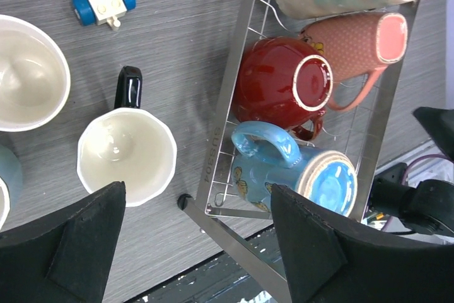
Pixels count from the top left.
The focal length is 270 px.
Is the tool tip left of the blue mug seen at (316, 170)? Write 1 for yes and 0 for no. 1
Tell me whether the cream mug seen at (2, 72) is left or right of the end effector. left
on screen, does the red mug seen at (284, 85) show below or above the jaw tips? above
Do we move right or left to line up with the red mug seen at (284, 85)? right
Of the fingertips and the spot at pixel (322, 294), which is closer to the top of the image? the fingertips
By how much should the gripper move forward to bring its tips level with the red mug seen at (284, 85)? 142 mm
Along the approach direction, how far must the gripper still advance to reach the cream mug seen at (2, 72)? 147 mm
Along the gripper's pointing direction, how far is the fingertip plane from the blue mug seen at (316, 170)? 65 mm
